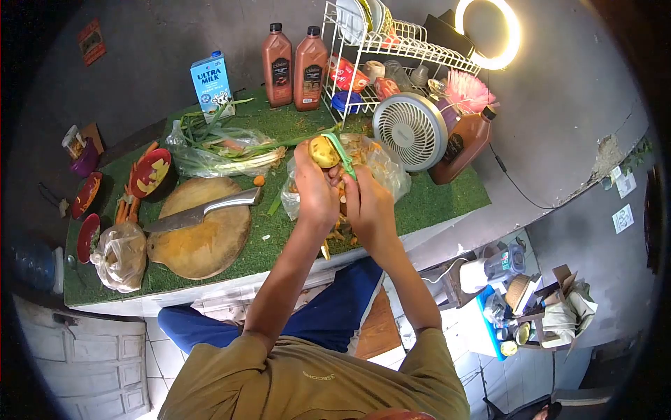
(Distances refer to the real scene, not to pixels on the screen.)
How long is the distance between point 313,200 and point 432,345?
31.3 cm

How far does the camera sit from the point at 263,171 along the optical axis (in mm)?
460

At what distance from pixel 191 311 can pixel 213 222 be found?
471mm

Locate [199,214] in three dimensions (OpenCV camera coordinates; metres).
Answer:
(-0.282, -0.009, 0.388)

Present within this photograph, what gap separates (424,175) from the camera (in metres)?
0.54

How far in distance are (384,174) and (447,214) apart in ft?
0.75

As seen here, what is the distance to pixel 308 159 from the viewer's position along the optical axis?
27.6cm

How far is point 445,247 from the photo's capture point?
0.94 metres

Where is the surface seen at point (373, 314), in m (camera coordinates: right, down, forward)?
(0.218, 0.520, 1.075)

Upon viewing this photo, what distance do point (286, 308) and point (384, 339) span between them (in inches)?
36.68

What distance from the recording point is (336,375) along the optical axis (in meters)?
0.24

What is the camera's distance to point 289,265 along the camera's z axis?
0.29 meters

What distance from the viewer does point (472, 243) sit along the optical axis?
76.7 cm

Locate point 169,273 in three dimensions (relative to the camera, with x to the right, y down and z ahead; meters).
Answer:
(-0.345, 0.116, 0.343)

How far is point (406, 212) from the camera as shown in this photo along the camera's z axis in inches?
19.29

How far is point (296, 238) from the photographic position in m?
0.28

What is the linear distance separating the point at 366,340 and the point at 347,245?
856 mm
